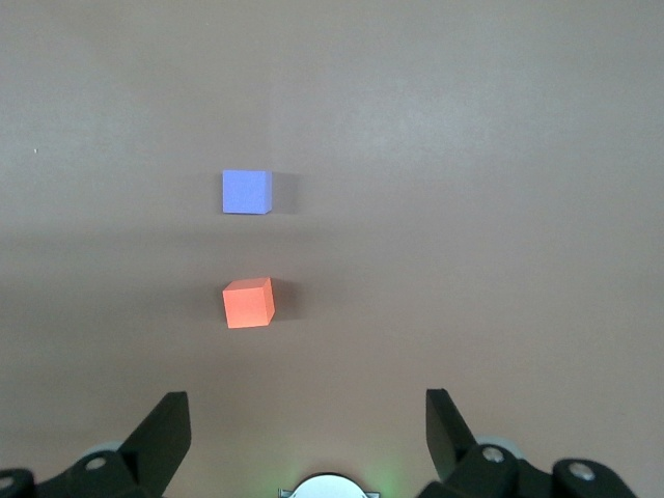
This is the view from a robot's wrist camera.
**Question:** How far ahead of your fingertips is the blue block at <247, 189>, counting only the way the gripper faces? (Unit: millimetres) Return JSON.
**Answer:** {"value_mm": 421}

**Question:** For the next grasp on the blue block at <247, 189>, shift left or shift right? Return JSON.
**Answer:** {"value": "left"}

